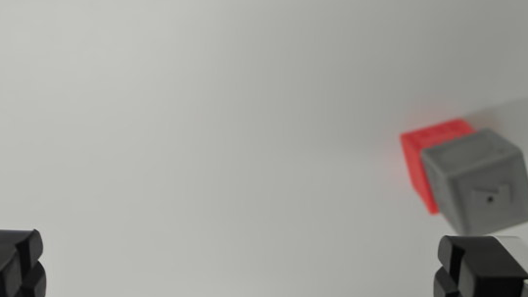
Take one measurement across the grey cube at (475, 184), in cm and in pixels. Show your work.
True span ≈ 6.9 cm
Edges: (434, 198), (525, 168)
Span in pixels = √((525 − 434)² + (198 − 168)²) = 96 px
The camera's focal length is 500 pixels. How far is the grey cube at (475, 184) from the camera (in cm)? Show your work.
Depth = focal length × true span ÷ span in pixels = 500 × 6.9 ÷ 96 = 35.9 cm
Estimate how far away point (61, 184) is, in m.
0.476
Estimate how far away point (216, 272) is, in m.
0.497
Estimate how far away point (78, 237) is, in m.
0.491
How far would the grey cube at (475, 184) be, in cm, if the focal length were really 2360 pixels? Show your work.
Depth = focal length × true span ÷ span in pixels = 2360 × 6.9 ÷ 96 = 169.6 cm
